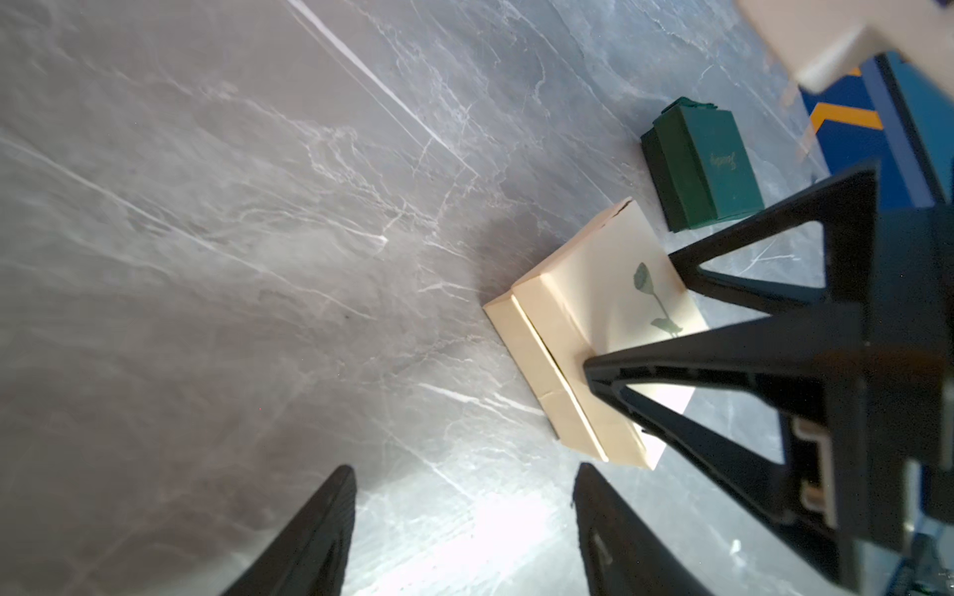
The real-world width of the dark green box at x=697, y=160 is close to 8.3 cm.
